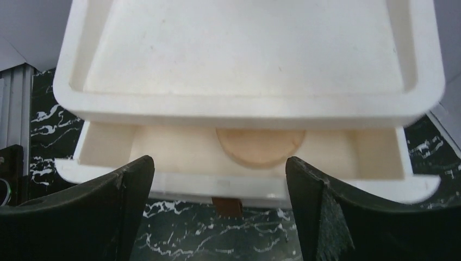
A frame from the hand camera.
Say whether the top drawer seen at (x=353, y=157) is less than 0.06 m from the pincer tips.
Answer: nope
